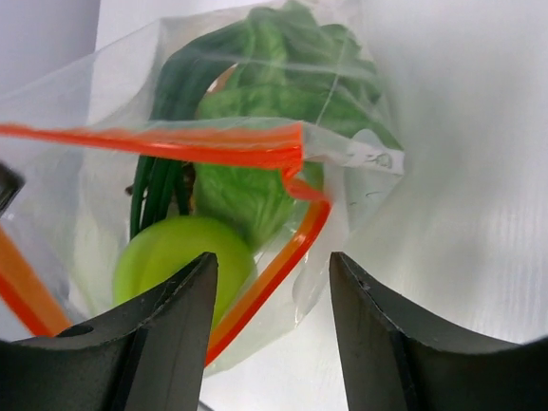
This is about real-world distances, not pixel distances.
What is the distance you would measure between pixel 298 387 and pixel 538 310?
0.585ft

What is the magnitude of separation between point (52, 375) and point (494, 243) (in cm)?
21.9

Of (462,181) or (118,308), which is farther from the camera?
(462,181)

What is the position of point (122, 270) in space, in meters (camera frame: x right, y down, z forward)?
(-0.080, 0.034, 0.196)

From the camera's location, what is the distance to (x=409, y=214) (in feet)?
0.785

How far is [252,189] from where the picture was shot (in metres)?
0.200

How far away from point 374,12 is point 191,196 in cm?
18.9

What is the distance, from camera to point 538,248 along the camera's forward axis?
190 millimetres

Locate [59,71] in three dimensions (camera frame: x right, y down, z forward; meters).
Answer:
(-0.367, -0.229, 0.641)

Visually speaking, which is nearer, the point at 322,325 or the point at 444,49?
the point at 444,49

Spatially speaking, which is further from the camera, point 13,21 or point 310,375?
point 13,21

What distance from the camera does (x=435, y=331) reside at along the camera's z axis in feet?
0.239

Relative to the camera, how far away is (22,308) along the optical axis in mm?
132

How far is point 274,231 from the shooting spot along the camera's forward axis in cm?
20.6

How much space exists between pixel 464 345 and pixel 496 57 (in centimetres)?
21.0

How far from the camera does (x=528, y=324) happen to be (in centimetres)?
19.0

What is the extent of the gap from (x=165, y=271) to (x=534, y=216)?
19.5cm

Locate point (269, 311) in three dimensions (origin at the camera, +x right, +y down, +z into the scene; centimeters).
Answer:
(-0.4, 8.8, 30.7)

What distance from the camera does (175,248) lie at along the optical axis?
19.3 cm

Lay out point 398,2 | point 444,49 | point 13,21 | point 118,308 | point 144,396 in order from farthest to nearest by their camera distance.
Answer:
point 13,21, point 398,2, point 444,49, point 118,308, point 144,396

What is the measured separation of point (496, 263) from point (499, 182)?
4.5 centimetres

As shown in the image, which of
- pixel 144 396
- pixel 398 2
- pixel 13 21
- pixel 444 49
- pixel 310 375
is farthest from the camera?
pixel 13 21

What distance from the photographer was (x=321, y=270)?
0.277 metres
